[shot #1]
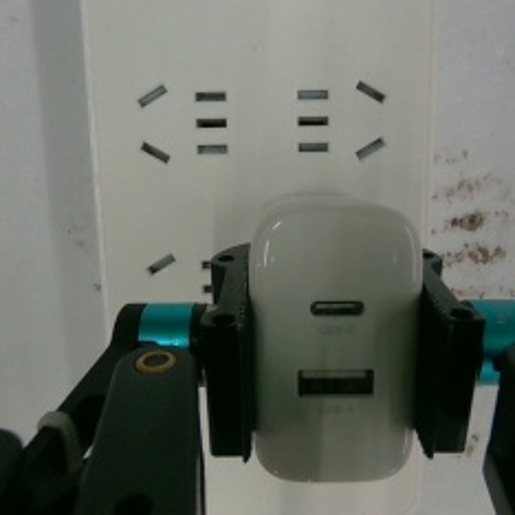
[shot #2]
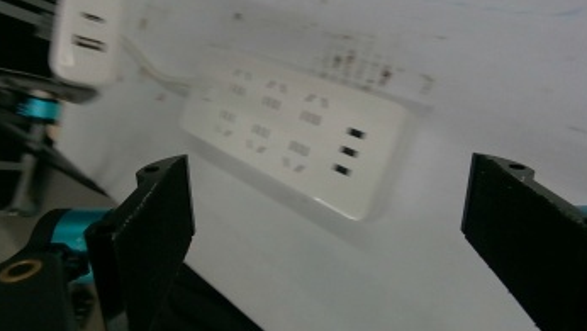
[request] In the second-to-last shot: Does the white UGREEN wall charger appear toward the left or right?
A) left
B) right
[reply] B
